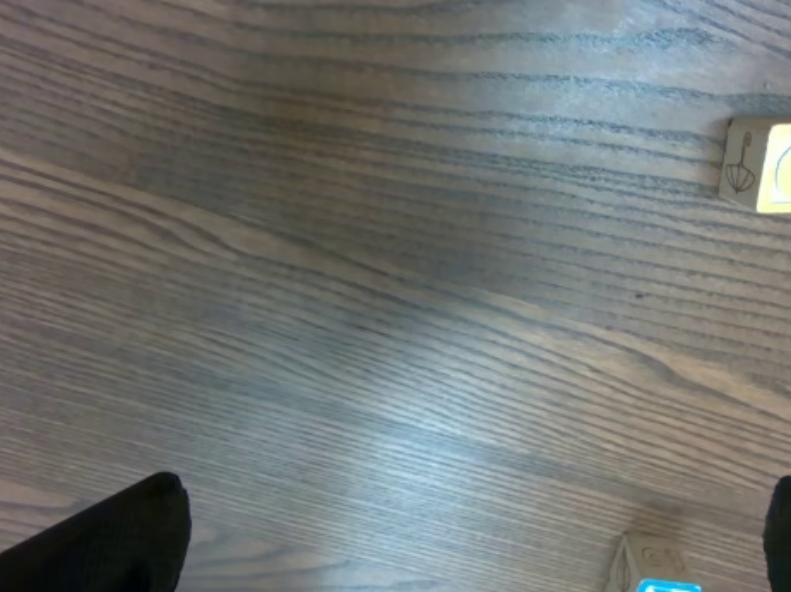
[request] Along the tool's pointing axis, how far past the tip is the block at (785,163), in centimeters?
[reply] 12.0 cm
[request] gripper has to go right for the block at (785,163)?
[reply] Yes
